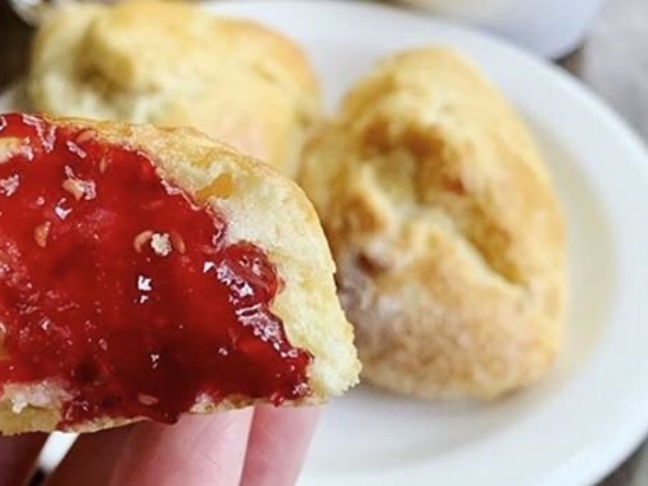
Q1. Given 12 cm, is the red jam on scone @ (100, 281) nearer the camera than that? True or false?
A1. false

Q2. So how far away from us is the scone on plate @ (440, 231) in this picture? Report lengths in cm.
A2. 39.8 cm

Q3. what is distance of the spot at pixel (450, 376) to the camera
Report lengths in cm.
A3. 38.8 cm

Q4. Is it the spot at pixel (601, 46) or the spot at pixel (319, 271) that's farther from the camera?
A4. the spot at pixel (601, 46)

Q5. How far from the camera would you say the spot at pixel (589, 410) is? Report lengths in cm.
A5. 38.3 cm

